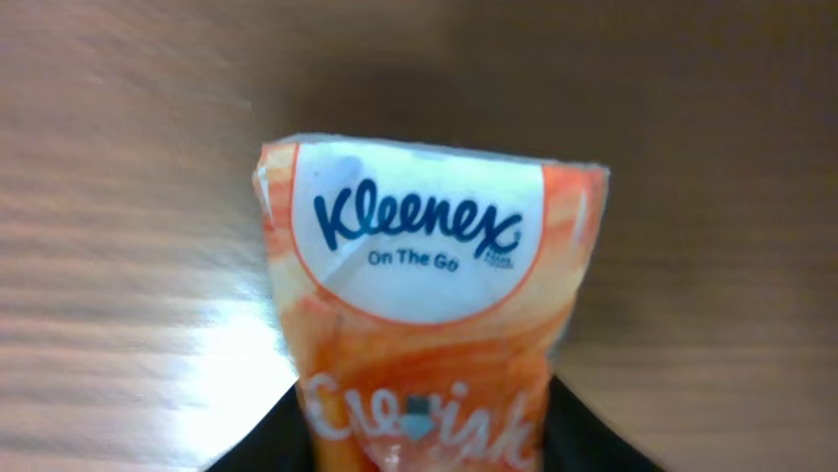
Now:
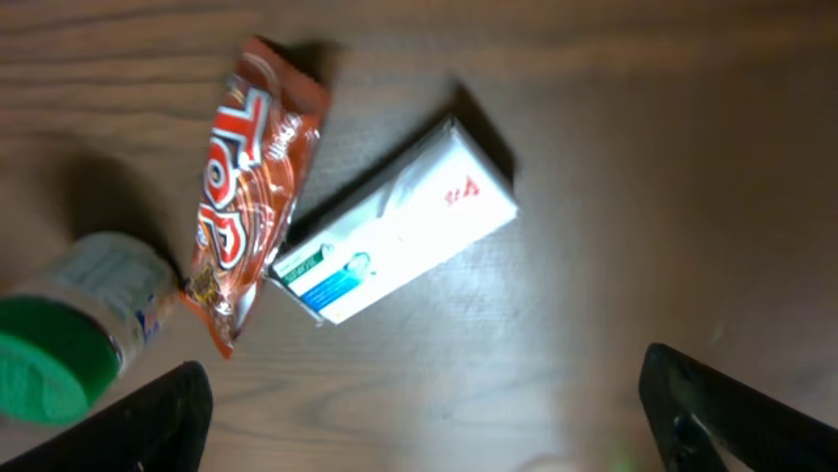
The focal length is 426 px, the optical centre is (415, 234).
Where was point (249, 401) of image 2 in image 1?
out of view
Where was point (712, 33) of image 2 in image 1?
out of view
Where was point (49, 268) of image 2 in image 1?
out of view
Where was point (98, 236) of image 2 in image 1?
out of view
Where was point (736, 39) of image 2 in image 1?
out of view
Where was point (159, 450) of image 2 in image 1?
on the gripper
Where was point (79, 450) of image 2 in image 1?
on the gripper
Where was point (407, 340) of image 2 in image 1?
out of view
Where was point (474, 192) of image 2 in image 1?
out of view
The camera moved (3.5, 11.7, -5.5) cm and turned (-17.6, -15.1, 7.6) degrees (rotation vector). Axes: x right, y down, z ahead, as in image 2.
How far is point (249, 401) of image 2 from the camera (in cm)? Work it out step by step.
Match in image 1: out of view, so can't triangulate
Depth by eye: about 33.0 cm
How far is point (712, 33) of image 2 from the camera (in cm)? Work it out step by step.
Match in image 1: out of view, so can't triangulate
Depth by eye: about 16.8 cm
